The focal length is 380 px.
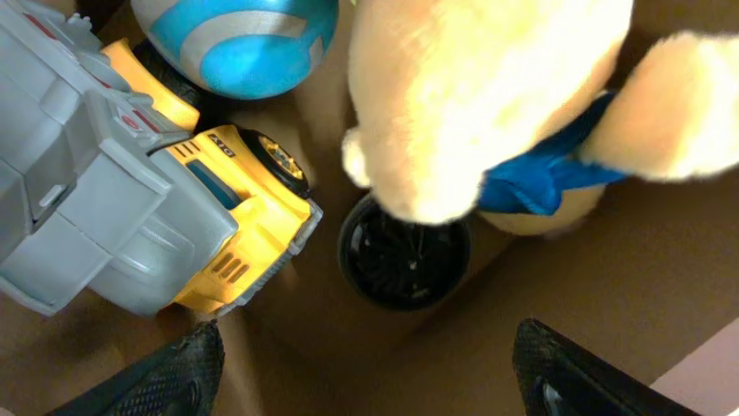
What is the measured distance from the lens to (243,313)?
161 millimetres

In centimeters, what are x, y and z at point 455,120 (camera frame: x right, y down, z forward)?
(1.6, -1.7, 7.2)

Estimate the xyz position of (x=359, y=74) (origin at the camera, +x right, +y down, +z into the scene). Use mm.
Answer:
(-2, -28, 78)

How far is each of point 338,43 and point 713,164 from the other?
0.122 meters

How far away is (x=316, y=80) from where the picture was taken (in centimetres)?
14.9

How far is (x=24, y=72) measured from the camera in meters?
0.087

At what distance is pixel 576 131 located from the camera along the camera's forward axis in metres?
0.083

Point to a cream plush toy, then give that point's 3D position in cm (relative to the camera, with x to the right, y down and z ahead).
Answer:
(486,91), at (2.2, -2.2, 7.0)

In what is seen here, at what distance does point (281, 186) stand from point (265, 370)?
0.076 m

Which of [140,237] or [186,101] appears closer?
[140,237]

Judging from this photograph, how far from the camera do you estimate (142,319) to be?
0.116 meters

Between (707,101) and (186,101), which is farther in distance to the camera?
(186,101)

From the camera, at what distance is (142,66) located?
0.105 m

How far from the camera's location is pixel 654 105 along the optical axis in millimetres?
69

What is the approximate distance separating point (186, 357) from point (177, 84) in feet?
0.254

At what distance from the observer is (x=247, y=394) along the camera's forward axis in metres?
0.131

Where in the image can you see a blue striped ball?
(237, 42)

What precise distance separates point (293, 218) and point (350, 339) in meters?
0.080

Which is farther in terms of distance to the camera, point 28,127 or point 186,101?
point 186,101
